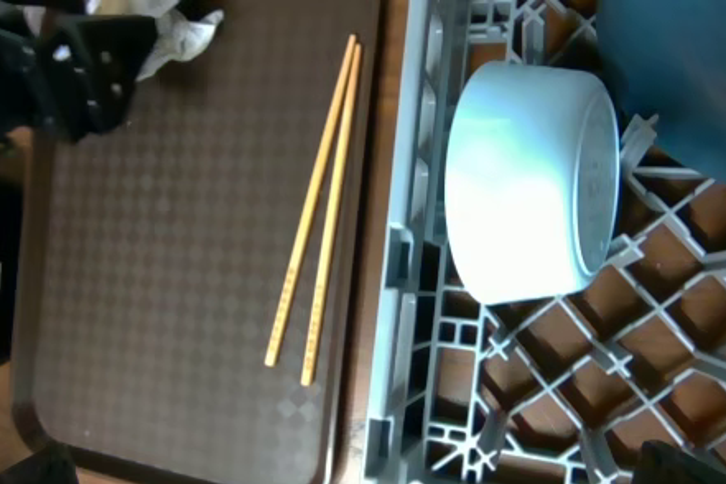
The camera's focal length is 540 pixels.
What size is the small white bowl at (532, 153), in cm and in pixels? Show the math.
True size ≈ 10.0 cm
Edges: (531, 66), (531, 298)
Apparent size = 298 - 66 = 232 px
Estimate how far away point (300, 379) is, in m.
0.384
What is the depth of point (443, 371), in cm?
35.0
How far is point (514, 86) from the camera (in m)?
0.221
